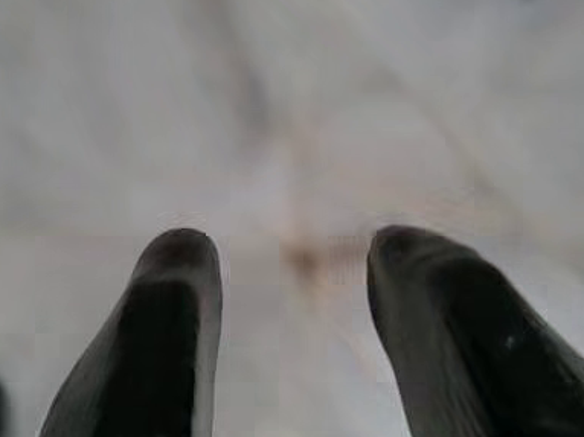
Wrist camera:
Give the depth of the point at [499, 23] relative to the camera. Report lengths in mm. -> around 810 mm
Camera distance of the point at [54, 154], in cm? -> around 73.3 cm
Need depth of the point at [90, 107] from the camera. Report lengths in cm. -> around 74.4 cm
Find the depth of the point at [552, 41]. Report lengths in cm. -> around 81.7 cm
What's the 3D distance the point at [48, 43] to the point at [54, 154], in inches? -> around 5.7 in
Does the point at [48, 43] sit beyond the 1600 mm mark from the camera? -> no
